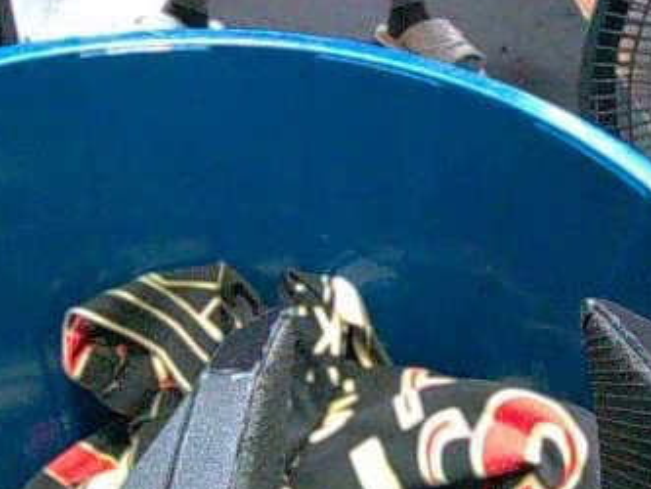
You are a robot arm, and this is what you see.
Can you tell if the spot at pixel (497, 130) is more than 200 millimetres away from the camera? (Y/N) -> Y
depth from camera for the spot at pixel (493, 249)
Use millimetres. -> About 315 millimetres
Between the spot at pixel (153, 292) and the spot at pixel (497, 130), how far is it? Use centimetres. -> About 16.6 centimetres
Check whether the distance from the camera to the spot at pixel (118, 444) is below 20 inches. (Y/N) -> Y
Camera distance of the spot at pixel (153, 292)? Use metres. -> About 0.357 metres
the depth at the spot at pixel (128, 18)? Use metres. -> About 1.516 metres
